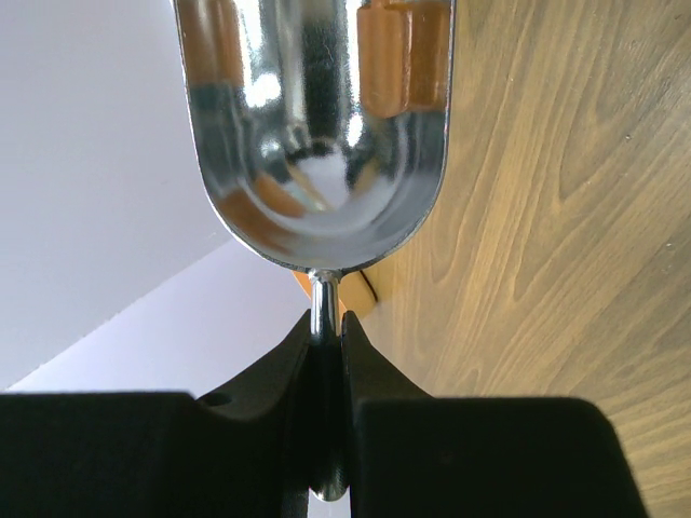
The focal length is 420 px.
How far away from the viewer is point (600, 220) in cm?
18.8

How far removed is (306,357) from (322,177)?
4.3 centimetres

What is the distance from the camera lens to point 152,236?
772 mm

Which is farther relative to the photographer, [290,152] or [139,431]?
[290,152]

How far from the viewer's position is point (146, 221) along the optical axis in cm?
74.1

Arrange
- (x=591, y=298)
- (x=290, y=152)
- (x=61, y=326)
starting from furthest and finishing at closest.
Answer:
1. (x=61, y=326)
2. (x=591, y=298)
3. (x=290, y=152)

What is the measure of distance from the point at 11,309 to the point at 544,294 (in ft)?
2.580

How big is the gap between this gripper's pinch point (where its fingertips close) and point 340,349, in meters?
0.042

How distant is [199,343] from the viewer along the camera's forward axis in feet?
2.619

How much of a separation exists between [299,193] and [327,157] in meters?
0.011

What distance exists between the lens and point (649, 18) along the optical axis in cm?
13.0

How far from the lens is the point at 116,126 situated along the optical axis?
59.7 cm

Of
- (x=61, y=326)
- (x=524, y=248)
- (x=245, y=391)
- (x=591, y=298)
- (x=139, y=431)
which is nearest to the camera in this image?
(x=139, y=431)

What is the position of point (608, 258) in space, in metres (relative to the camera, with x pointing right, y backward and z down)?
(0.122, -0.197, -0.003)

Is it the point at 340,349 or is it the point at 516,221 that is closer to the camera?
the point at 340,349

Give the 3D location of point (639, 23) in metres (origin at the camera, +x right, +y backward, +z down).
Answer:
(0.092, -0.132, -0.076)

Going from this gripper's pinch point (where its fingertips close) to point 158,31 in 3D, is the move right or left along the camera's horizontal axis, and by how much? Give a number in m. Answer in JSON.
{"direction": "left", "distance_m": 0.244}

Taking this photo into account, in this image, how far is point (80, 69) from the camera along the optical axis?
20.57 inches

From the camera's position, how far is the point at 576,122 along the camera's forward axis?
170mm

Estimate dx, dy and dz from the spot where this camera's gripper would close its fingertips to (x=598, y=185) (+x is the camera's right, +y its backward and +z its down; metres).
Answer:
(0.113, -0.030, -0.052)

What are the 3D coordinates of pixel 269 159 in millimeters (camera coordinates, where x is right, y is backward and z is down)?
(-19, -101, -25)

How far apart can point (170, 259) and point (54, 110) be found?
358mm

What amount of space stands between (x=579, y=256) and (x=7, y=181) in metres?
0.668

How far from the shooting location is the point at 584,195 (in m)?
0.188

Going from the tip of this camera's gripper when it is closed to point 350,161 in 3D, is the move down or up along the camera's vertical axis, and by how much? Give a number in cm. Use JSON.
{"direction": "up", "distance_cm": 4.3}

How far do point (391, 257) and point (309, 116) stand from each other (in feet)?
1.068

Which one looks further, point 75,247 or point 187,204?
point 187,204
